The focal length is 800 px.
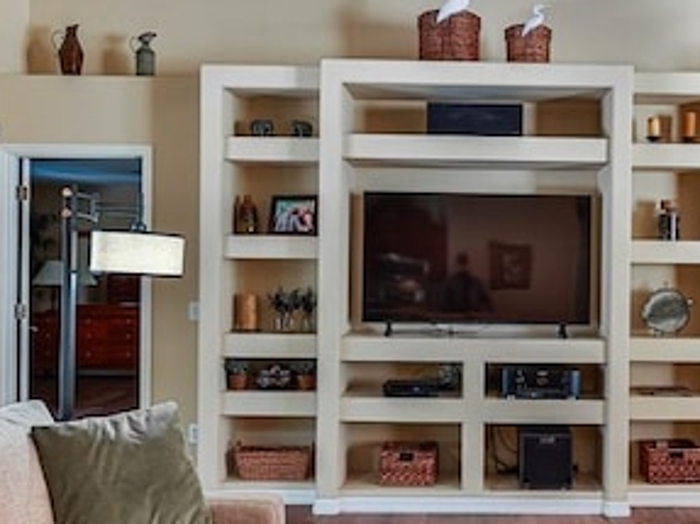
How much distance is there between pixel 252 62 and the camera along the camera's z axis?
5191 millimetres

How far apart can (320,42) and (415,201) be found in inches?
48.9

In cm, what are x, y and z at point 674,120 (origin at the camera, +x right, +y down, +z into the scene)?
(199, -88, 465)

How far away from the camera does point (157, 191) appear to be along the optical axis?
5109mm

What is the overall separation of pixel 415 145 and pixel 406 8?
1103 millimetres

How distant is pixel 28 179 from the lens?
17.4 feet

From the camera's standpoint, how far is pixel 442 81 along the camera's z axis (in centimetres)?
437

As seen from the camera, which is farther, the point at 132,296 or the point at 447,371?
the point at 132,296

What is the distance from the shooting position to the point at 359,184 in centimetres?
488

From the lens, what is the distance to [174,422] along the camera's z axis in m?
2.71

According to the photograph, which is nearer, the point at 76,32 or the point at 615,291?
the point at 615,291

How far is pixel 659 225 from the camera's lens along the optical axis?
14.9 ft

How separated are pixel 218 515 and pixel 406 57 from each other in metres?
3.25

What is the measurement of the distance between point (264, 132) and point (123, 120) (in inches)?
35.6

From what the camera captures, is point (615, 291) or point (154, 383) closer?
point (615, 291)

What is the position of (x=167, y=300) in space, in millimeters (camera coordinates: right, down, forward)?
(-1066, 241, 5101)

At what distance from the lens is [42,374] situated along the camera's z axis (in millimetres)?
9287

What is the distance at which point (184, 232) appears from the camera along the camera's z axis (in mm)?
5093

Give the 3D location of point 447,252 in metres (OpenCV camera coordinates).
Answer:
(0.58, -0.06, 4.60)

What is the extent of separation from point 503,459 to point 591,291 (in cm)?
116

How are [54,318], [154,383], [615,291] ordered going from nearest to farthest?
[615,291] → [154,383] → [54,318]

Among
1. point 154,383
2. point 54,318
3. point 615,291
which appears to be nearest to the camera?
point 615,291

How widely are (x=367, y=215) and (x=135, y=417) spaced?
2.30 meters
